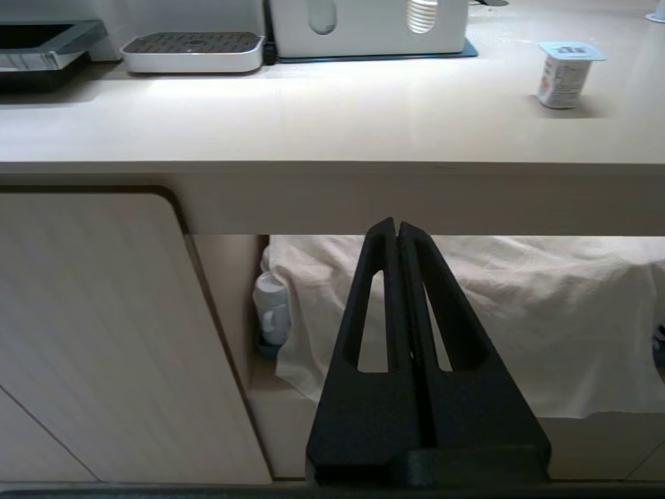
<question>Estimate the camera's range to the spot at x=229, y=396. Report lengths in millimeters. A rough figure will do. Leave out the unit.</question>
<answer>772</answer>
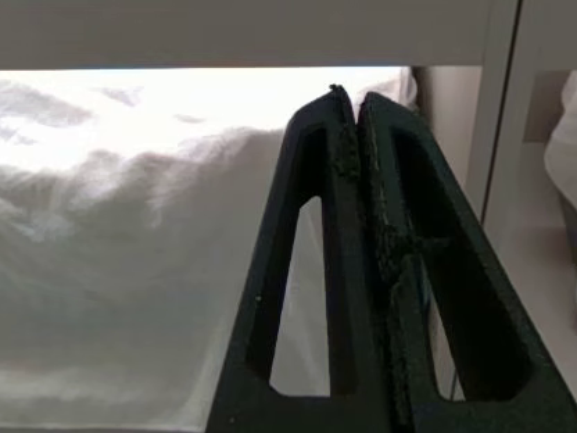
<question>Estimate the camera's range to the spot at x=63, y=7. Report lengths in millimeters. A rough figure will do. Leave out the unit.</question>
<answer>505</answer>
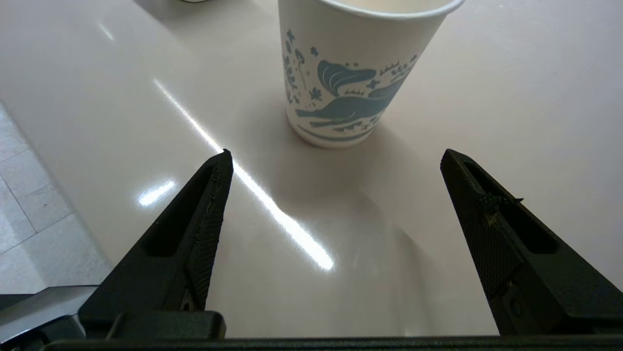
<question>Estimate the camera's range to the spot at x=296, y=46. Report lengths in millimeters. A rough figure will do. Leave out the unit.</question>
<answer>126</answer>
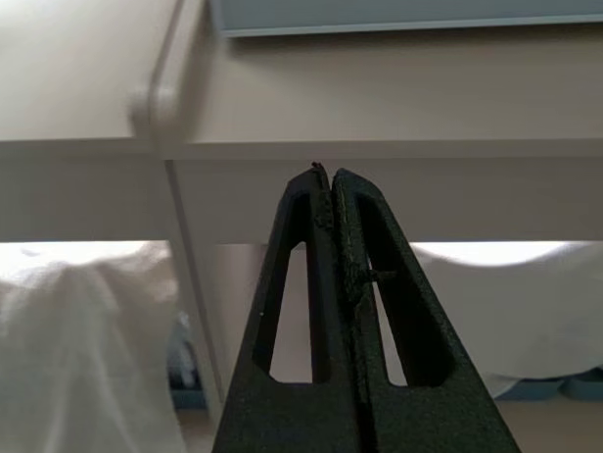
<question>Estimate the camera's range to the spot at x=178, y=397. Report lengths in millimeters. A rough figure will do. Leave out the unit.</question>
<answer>780</answer>
